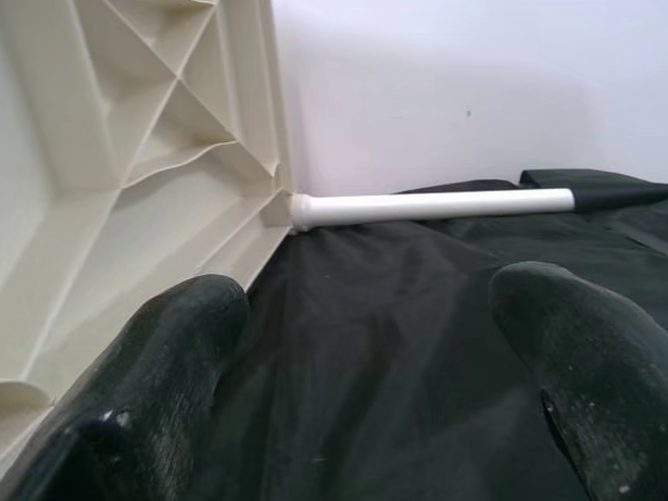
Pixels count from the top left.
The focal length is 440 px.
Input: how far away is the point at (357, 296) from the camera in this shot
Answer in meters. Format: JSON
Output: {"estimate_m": 0.372}
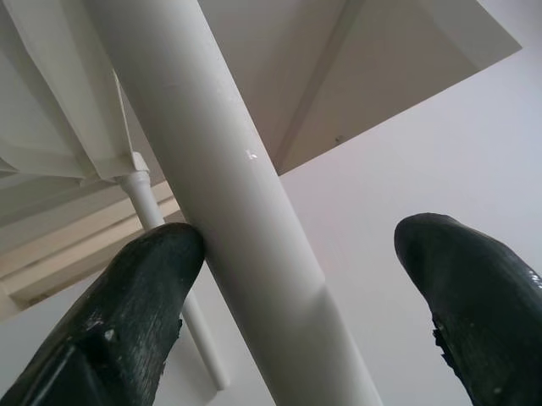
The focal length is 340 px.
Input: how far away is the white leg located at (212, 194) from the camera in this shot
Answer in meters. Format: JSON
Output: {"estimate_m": 0.090}
